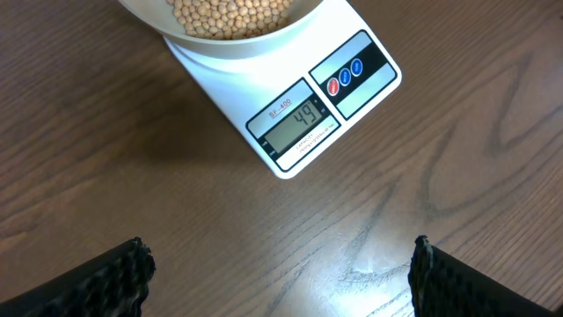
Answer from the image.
To grasp the display at (296, 124), the gripper must open about 2 cm.
The physical length of the display at (296, 124) comes to roughly 5 cm.
From the look of it, the scale is 25 cm from the camera.
